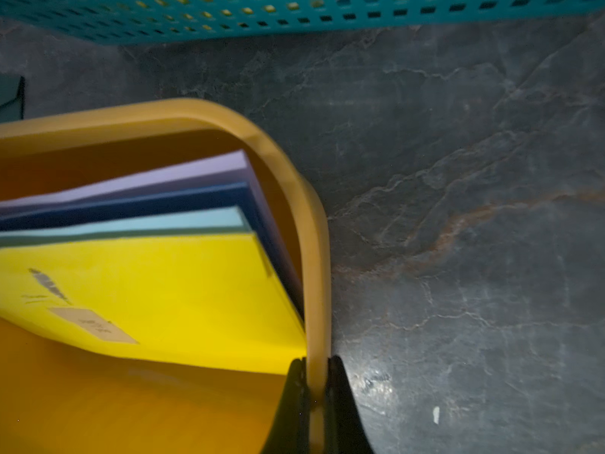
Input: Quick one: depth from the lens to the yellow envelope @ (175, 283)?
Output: Around 3.8 inches.
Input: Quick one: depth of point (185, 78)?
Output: Around 6.5 inches.
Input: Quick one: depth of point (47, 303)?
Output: Around 5.1 inches.
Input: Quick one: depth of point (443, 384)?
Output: Around 5.0 inches.
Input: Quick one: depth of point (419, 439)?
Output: Around 5.3 inches.
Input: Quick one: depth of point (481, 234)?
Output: Around 4.6 inches.
